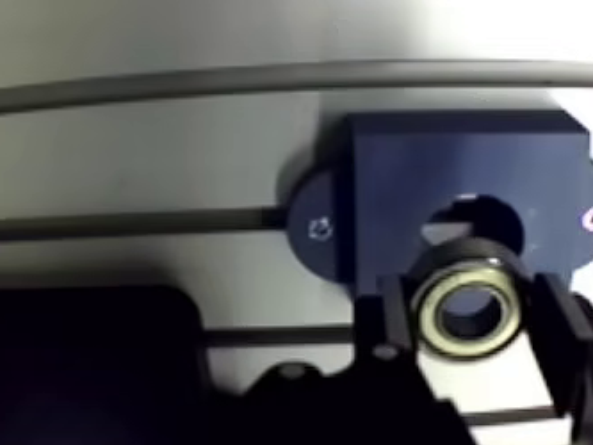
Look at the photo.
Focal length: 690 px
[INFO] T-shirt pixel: T-shirt not found.
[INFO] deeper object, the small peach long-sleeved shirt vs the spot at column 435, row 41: Not in this picture.
[INFO] the spot at column 572, row 308 vs the spot at column 479, row 109 closest: spot at column 572, row 308
[INFO] the spot at column 75, row 210 depth (cm): 23.9
